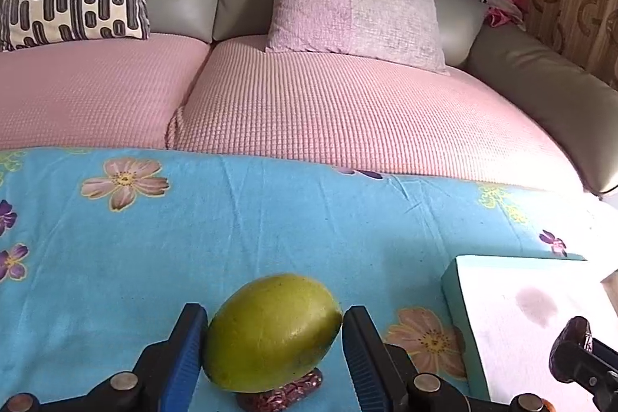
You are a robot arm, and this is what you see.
Can the hand, opened 2 centimetres, get around the green fruit?
Answer:
no
Which lies at the greater depth: the green fruit or the blue flowered cloth?
Answer:
The farther one is the blue flowered cloth.
